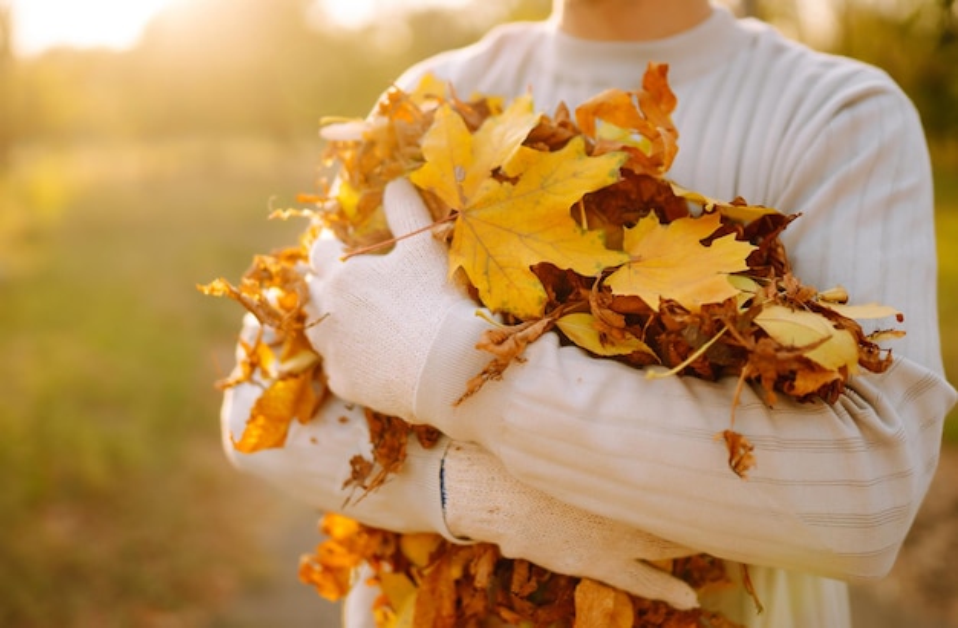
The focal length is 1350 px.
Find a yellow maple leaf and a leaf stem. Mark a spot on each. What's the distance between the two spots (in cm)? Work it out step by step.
Yellow maple leaf: pixel (533, 227), depth: about 92.8 cm
Leaf stem: pixel (397, 238), depth: about 95.9 cm
Difference in the image plane: about 9.6 cm
Depth difference = 95.9 - 92.8 = 3.1 cm
Straight-line distance = sqrt(difference in the image plane^2 + depth difference^2) = sqrt(9.6^2 + 3.1^2) = 10.1 cm
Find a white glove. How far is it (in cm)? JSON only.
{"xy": [553, 529], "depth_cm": 96.5}
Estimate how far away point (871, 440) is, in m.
0.903
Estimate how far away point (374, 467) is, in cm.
103.3
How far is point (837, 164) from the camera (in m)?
1.013
